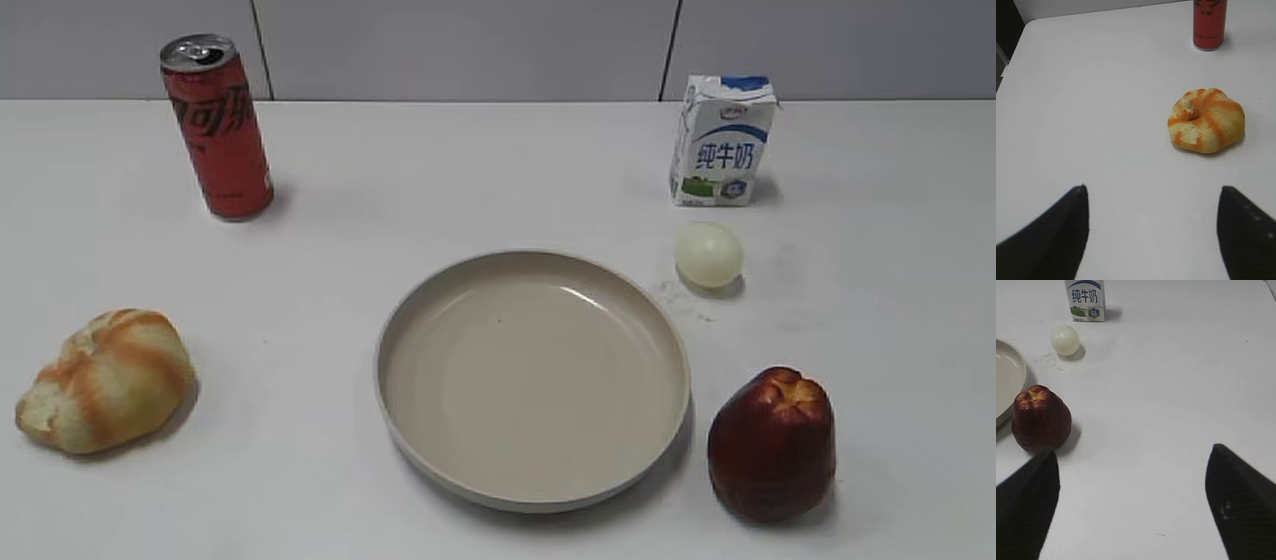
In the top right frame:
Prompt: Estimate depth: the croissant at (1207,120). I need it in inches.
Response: About 13.2 inches.

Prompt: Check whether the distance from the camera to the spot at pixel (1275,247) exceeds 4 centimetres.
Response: Yes.

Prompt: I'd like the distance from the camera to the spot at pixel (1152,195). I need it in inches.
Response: About 13.6 inches.

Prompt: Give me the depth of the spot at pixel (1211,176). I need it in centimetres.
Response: About 34.9 centimetres.

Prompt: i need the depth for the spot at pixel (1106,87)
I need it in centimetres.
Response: About 47.1 centimetres.

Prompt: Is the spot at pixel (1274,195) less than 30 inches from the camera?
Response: Yes.

